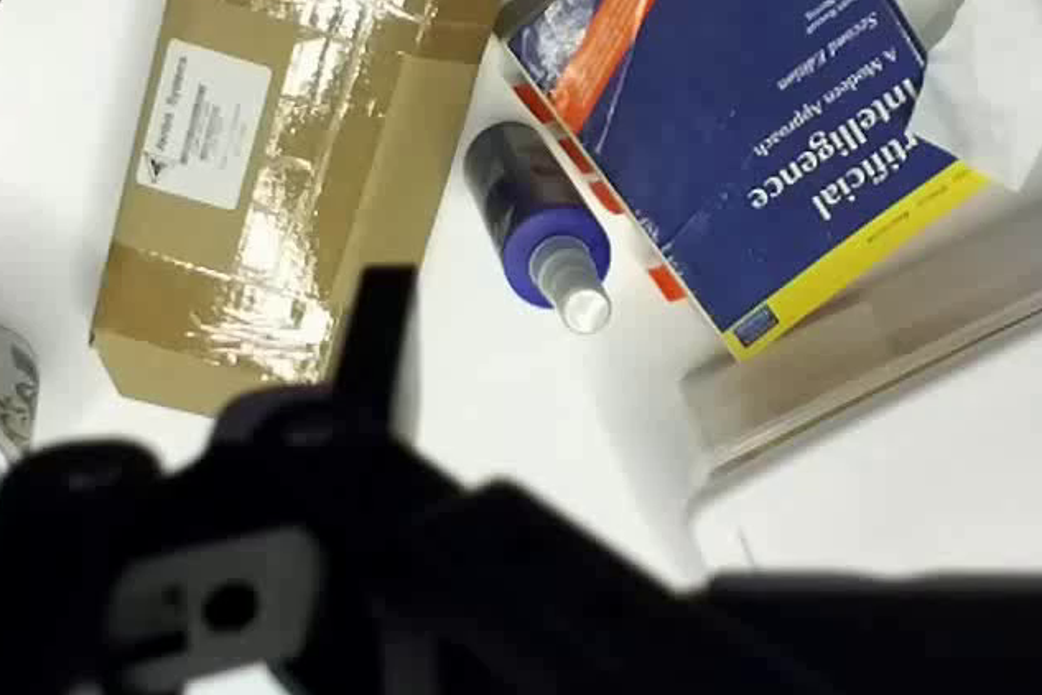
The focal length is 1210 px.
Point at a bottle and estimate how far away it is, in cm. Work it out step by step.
Location: (544, 229)
Edge pixels: (500, 256), (582, 203)
Size in the image = sqrt((582 - 500)^2 + (256 - 203)^2) = 98 px
Real size: about 4.4 cm
Depth = focal length * real size / size in the image = 1210 * 4.4 / 98 = 54.3 cm
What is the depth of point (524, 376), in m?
0.731
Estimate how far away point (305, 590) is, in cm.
11.5
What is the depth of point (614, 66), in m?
0.631
